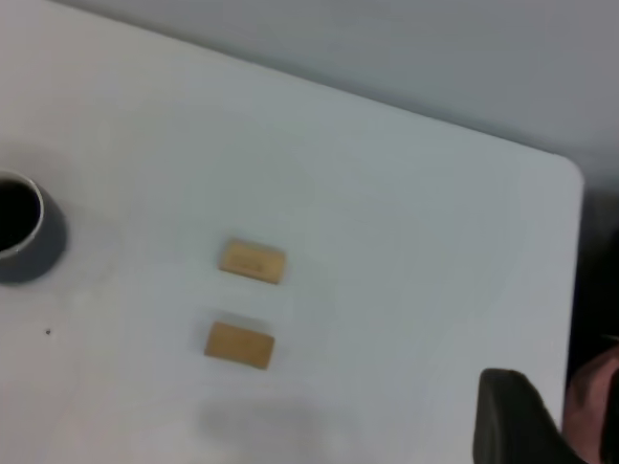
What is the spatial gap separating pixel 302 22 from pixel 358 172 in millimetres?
168

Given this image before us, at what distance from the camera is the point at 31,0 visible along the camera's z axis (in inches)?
27.05

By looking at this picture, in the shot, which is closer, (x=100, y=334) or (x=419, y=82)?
(x=100, y=334)

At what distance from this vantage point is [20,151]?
0.635 metres

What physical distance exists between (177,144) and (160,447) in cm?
30.2

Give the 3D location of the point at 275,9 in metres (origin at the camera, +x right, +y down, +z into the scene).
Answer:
(-0.033, -0.220, 0.639)

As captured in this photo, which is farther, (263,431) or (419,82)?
(419,82)

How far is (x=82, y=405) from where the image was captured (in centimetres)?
57.6

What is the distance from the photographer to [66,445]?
1.849 feet

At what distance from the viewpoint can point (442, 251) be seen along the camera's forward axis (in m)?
0.696

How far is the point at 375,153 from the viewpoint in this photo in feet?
2.351

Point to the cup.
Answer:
(17, 236)

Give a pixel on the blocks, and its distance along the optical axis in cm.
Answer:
(238, 343), 59.2 cm

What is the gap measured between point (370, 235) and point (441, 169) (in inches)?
4.78

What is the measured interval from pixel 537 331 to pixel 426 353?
13.1 centimetres

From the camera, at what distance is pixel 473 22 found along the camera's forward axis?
58.7cm

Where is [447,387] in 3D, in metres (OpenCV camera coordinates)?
(0.141, 0.159, 0.651)

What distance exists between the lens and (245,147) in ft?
2.250
